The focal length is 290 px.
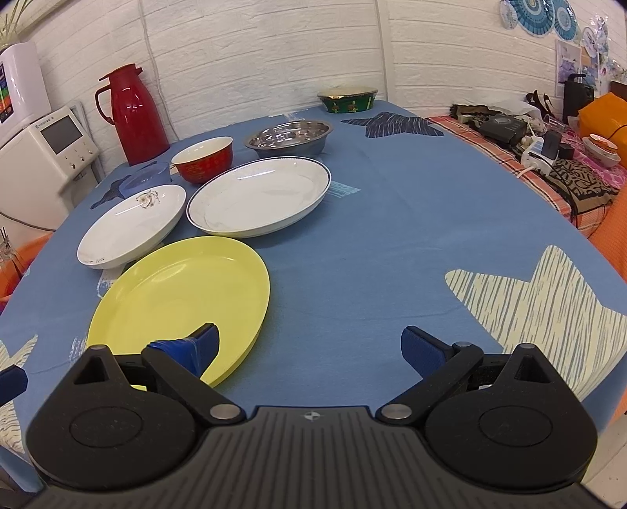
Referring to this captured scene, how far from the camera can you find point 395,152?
438 mm

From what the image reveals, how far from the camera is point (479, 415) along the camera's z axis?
49 mm

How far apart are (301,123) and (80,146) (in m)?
0.715

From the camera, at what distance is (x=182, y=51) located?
62.5 centimetres

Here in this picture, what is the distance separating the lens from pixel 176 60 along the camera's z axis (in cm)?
63.9

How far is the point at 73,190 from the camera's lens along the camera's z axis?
0.656 metres

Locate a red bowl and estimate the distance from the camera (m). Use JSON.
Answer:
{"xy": [203, 158], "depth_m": 0.400}

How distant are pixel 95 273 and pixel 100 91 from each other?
61.7cm

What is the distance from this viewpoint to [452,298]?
0.213 metres

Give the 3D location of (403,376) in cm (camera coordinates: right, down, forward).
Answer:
(5.8, 7.8, 17.2)

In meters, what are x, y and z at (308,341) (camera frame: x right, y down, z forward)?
(-0.003, 0.062, 0.204)

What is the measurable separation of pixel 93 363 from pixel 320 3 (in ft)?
3.023

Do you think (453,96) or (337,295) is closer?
(337,295)

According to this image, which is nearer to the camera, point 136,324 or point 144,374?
point 144,374

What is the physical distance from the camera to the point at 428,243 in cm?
26.5

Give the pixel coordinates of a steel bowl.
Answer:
(290, 137)

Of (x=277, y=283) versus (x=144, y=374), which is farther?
(x=277, y=283)

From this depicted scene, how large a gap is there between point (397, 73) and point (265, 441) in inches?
38.19

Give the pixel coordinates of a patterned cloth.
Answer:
(580,185)

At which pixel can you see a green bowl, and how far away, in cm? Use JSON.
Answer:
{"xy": [347, 100], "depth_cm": 65.9}

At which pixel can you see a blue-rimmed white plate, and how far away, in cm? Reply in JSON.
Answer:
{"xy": [258, 195], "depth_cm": 37.4}

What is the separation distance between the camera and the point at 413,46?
0.700m

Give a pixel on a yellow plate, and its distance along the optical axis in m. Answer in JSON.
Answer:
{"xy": [180, 297], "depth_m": 0.254}
